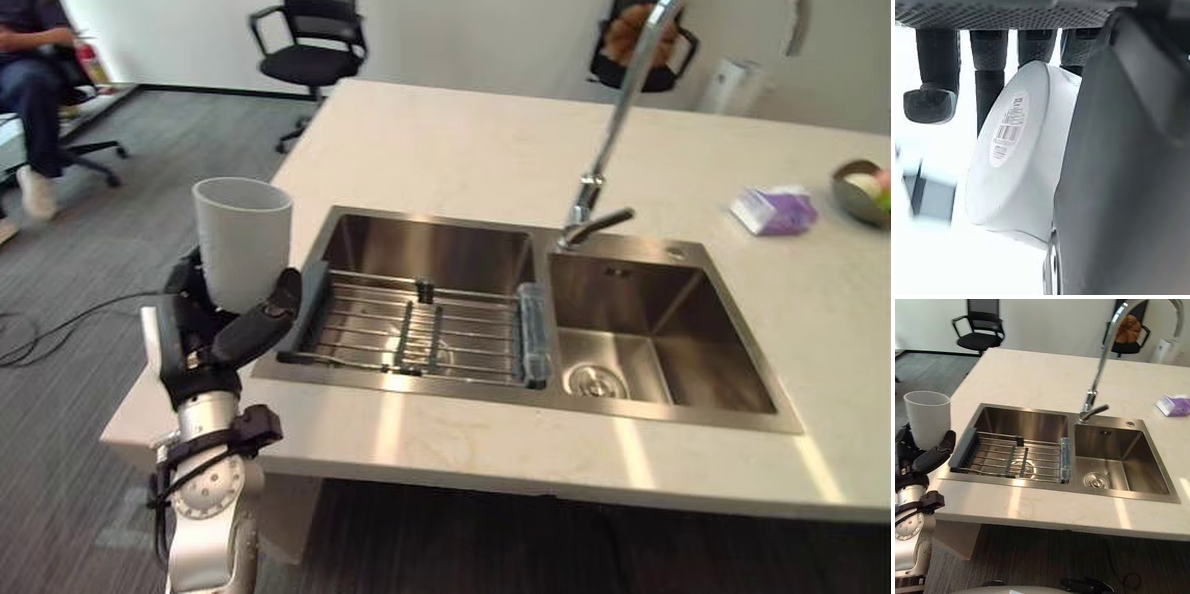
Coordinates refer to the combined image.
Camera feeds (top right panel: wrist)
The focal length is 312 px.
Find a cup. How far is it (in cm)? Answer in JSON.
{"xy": [1017, 152], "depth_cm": 9.2}
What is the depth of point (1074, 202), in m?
0.067
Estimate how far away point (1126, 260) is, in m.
0.058
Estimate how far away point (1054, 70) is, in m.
0.100
